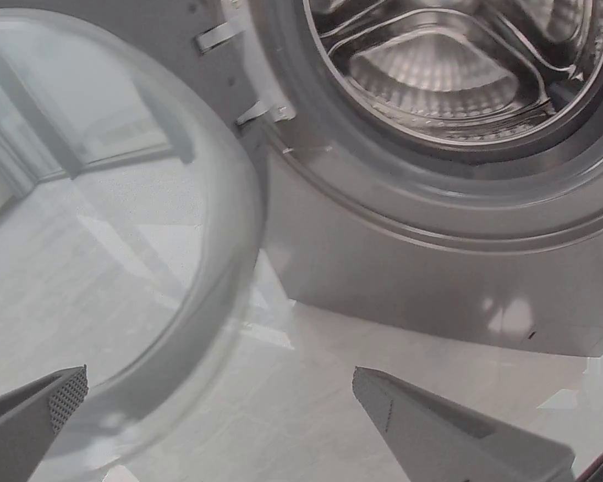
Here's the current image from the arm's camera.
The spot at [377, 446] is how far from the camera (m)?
~0.395 m
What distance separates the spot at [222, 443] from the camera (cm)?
~43.2 cm
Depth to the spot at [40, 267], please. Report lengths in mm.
~994 mm
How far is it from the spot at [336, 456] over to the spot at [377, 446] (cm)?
~6.3 cm
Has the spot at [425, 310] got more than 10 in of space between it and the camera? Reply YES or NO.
YES
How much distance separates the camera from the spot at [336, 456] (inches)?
~15.5 in
